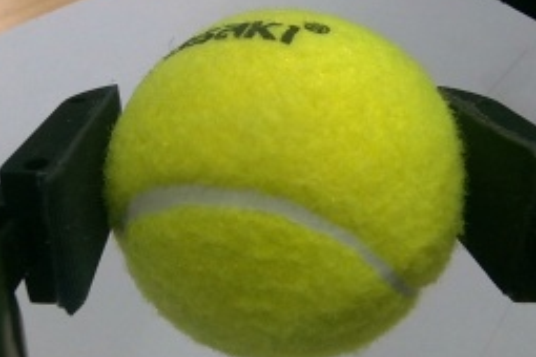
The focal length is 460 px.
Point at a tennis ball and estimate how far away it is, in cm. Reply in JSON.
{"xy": [284, 162], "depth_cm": 7.0}
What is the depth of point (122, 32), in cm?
36.9
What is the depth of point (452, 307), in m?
0.27
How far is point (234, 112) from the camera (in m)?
0.07
